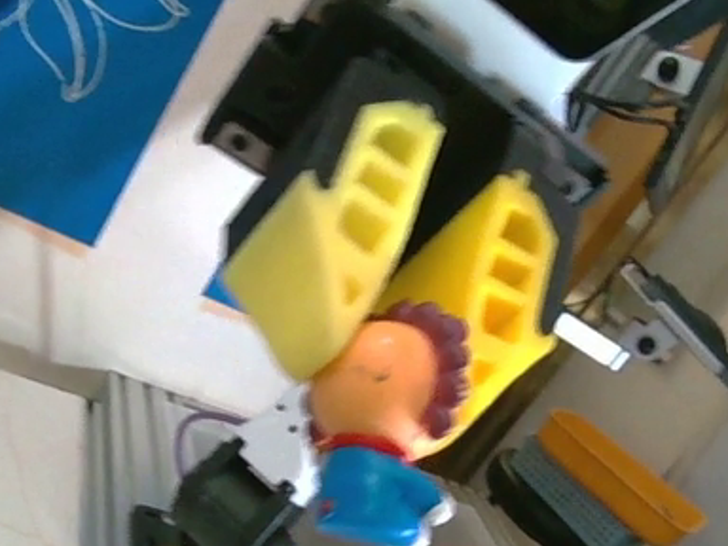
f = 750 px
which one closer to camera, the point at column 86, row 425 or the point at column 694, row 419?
The point at column 86, row 425.
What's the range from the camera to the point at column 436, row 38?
Approx. 18.5 centimeters.
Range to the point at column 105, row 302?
Approx. 75.9 centimeters.
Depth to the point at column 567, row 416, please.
Approx. 168.1 centimeters.
